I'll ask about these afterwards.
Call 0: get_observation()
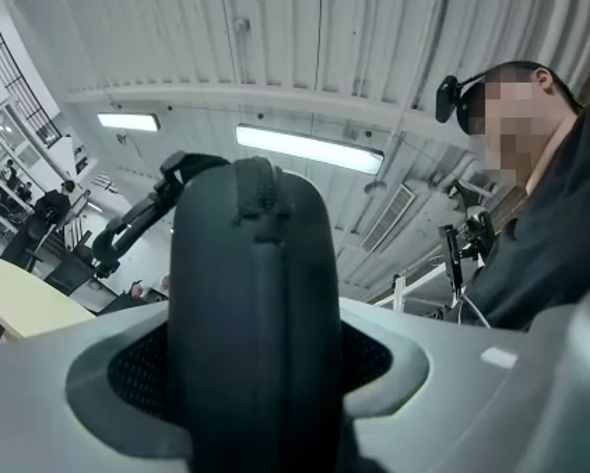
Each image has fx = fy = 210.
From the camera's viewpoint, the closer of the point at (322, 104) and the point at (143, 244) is the point at (322, 104).
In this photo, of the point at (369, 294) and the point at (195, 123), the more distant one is the point at (369, 294).
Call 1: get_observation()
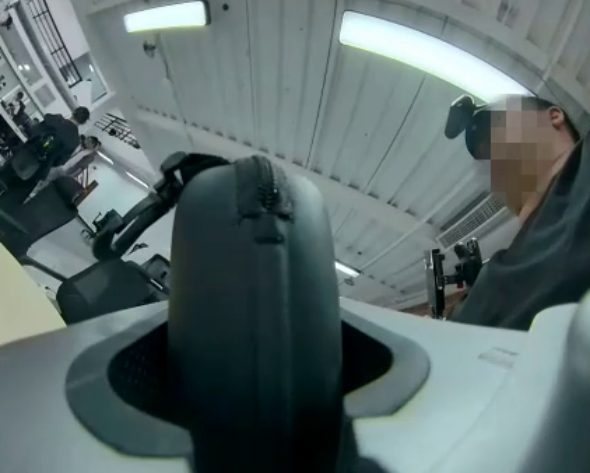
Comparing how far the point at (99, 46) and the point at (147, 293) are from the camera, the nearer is the point at (147, 293).
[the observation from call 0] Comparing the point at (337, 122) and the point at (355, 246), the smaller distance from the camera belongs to the point at (337, 122).
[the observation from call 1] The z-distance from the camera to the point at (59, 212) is 0.89 meters.
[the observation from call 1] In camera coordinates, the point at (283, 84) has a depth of 1.65 meters.
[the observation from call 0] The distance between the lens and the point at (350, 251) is 3.62 meters.
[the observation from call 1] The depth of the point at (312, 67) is 1.42 meters.
